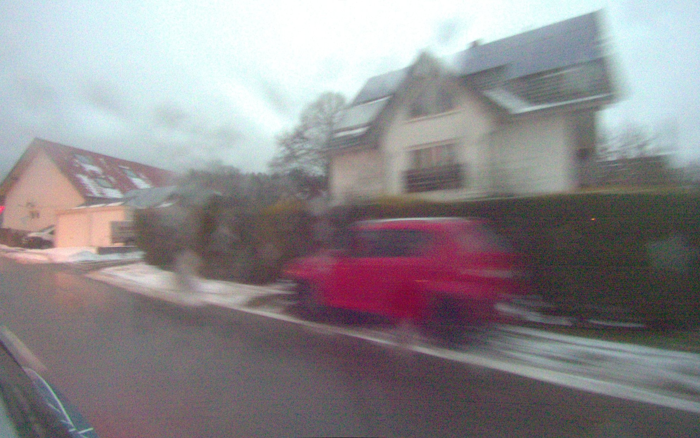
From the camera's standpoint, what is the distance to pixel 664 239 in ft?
16.2

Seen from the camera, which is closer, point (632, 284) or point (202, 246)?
point (632, 284)

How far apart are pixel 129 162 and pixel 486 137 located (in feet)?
131

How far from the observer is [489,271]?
425 cm

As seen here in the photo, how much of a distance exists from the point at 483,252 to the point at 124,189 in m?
37.7

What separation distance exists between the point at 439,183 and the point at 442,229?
9.68 m

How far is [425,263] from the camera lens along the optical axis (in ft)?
15.1

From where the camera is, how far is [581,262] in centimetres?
519

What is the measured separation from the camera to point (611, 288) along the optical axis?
503 cm

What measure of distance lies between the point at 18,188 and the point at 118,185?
8166 mm

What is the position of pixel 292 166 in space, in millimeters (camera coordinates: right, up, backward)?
(-4703, 4495, -32766)

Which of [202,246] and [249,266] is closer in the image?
[249,266]

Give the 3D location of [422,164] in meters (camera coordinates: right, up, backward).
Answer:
(3.18, 2.12, -14.85)

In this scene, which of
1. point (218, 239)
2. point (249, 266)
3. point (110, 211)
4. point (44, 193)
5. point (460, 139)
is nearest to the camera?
point (249, 266)

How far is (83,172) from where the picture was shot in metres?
32.1

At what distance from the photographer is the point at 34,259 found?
1799cm

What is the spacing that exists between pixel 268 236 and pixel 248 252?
83 cm

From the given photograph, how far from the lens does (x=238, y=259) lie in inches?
391

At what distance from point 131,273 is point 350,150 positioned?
1004 centimetres

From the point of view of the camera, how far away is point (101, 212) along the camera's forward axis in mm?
22378

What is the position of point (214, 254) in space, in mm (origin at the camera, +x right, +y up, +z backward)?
(-3795, -1053, -10572)

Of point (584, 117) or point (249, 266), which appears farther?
point (249, 266)

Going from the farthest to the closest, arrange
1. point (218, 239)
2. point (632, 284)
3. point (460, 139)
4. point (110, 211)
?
point (110, 211), point (460, 139), point (218, 239), point (632, 284)
